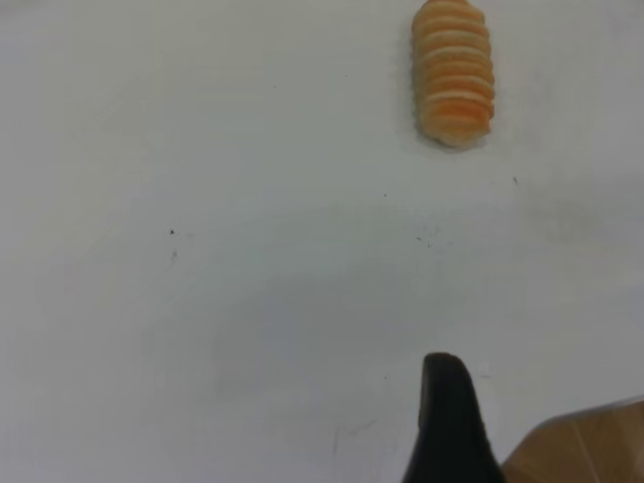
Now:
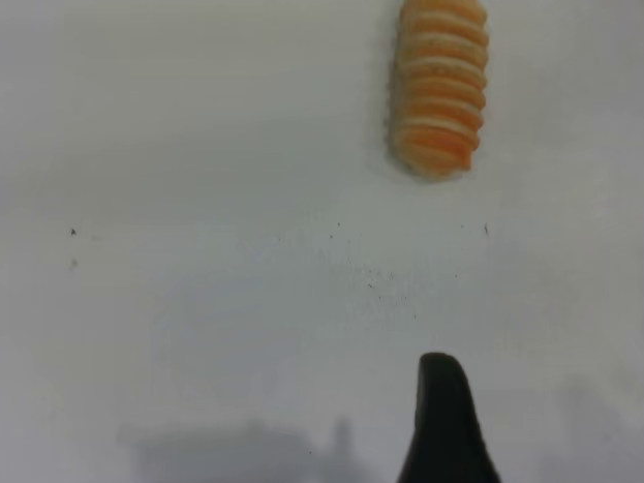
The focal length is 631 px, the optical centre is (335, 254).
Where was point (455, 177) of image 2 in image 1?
[480, 144]
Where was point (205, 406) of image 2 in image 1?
[291, 350]
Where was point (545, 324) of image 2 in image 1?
[584, 248]
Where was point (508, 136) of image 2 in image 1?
[522, 105]
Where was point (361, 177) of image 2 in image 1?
[398, 156]
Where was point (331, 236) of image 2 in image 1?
[379, 204]
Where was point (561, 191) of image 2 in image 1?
[579, 140]
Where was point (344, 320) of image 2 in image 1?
[400, 268]
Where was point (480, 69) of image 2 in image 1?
[484, 53]
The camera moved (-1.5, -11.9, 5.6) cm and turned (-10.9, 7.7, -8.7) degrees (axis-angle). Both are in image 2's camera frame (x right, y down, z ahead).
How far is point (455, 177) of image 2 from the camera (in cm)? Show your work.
In image 1: (480, 144)
Lens distortion: small
Corrected for the turn = (480, 144) rotated by (10.9, -7.7, 8.7) degrees = (422, 37)
Disparity in y = 37 − 177 = -140 px
Pixels from centre = 37 − 254 = -217 px
Depth = (focal length × move down − pixels from centre × move ahead) ÷ disparity = (631 × (-11.9) − (-217) × 5.6) ÷ (-140) = (-7508.9 − (-1215.2)) ÷ (-140) = -6293.7 ÷ (-140) = 45.0 cm
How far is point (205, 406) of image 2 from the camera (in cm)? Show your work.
In image 1: (291, 350)
Lens distortion: small
Corrected for the turn = (291, 350) rotated by (10.9, -7.7, 8.7) degrees = (200, 216)
Disparity in y = 216 − 406 = -190 px
Pixels from centre = 216 − 254 = -38 px
Depth = (focal length × move down − pixels from centre × move ahead) ÷ disparity = (631 × (-11.9) − (-38) × 5.6) ÷ (-190) = (-7508.9 − (-212.8)) ÷ (-190) = -7296.1 ÷ (-190) = 38.4 cm
